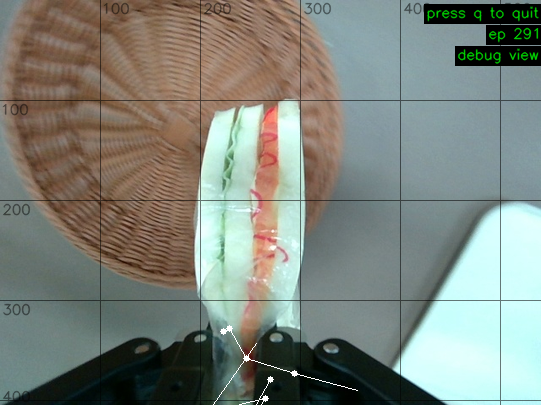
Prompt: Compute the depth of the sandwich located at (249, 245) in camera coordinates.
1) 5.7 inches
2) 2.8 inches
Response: 1

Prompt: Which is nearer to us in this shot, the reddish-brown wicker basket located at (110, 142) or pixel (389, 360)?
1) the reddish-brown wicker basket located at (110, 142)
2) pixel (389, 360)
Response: 1

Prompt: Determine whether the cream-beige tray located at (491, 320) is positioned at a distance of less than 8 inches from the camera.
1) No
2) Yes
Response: 1

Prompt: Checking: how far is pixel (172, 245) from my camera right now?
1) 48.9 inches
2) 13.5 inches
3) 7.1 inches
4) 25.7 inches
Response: 2

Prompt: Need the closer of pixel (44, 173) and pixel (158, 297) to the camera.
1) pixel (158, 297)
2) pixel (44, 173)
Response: 2

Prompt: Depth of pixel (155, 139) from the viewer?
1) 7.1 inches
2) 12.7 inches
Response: 2

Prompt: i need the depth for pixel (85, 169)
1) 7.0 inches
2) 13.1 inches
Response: 2

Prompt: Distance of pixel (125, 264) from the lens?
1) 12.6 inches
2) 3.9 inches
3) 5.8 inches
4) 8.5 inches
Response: 1

